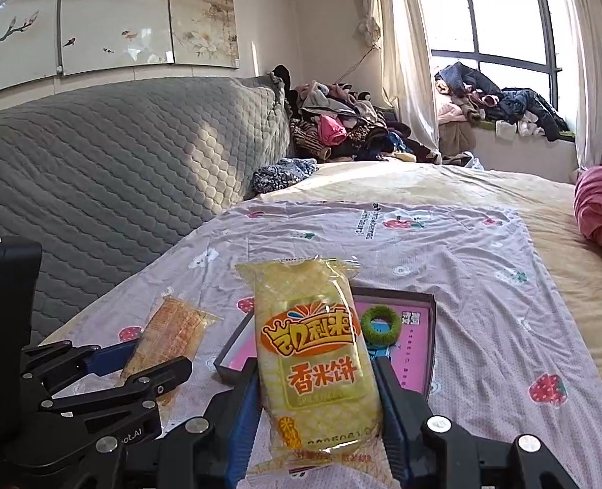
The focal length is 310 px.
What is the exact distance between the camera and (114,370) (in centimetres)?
18.1

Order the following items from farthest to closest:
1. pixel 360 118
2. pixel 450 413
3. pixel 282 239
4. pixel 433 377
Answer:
pixel 360 118 → pixel 282 239 → pixel 433 377 → pixel 450 413

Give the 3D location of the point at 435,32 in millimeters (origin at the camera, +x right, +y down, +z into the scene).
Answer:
(1347, -2314, 2533)

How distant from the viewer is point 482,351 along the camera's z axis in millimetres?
378

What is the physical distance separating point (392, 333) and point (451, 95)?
2.68 m

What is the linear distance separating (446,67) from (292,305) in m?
3.24

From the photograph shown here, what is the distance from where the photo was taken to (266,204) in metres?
1.08

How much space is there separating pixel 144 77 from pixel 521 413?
5.116 feet

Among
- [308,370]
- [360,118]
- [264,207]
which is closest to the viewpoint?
[308,370]

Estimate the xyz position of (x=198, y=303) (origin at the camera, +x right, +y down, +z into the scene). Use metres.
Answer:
(-0.213, 0.117, 0.613)

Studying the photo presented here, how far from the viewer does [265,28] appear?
6.408 feet

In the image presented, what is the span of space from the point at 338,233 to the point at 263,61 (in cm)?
177.9

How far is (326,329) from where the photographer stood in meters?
0.10

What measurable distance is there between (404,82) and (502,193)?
158.3 centimetres

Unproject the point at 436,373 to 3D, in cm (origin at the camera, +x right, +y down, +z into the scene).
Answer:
(18.7, 17.5, 37.5)

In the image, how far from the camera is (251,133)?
4.757 ft

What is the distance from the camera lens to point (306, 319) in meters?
0.11

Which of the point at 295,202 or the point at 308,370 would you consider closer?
the point at 308,370

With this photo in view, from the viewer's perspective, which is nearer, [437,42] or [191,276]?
[191,276]

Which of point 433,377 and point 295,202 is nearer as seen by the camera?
point 433,377

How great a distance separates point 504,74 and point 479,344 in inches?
132.37

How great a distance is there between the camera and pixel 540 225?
2.477 feet

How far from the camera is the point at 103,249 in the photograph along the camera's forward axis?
73.6cm
